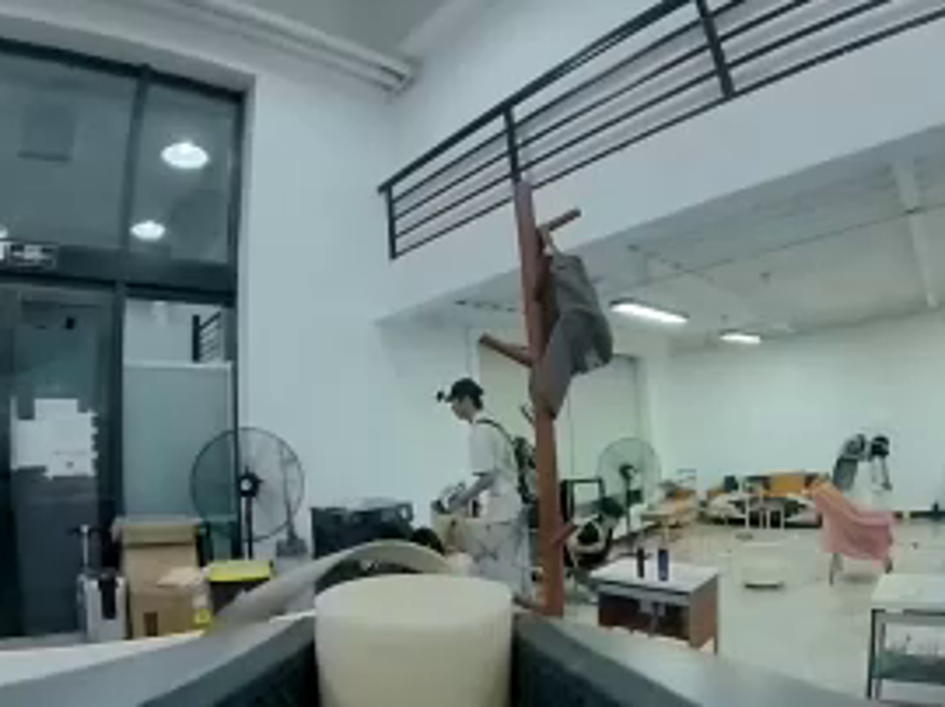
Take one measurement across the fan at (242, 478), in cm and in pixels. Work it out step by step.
Physical span ~ 89.7 cm
Endpoints: (207, 443), (291, 527)
Span in the image = sqrt((291 - 207)**2 + (527 - 443)**2) = 119 px
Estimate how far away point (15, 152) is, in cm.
313.8
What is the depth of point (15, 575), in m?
2.891
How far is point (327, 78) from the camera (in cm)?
451.9
